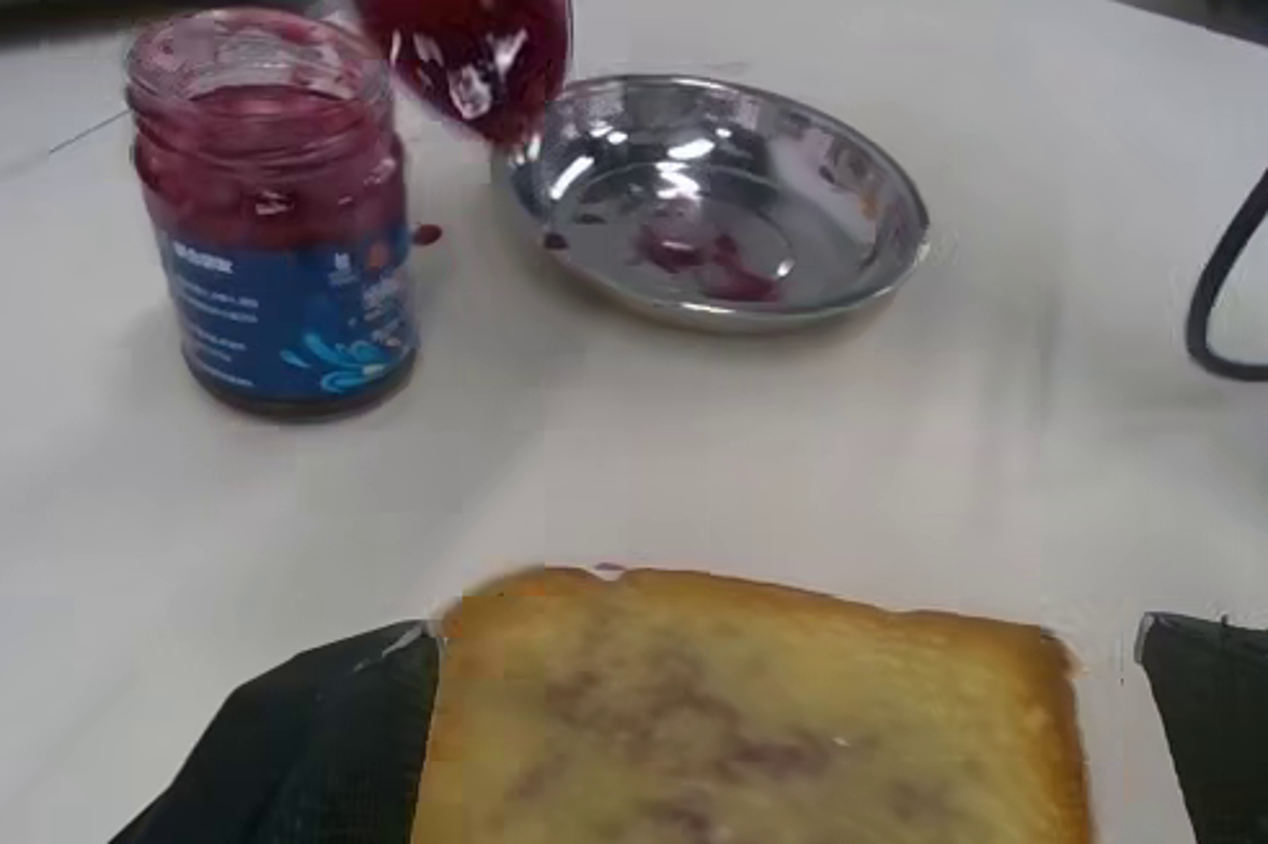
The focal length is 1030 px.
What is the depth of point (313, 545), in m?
0.23
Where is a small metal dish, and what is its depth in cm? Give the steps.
Position in the image: (724, 207)
Edges: (493, 165), (925, 244)
Apparent size = sqrt((925 - 493)^2 + (244 - 165)^2) = 439 px
Actual size: about 13.7 cm
Depth = focal length * actual size / apparent size = 1030 * 13.7 / 439 = 32.1 cm
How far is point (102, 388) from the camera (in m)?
0.26
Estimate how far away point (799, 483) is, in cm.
27.5
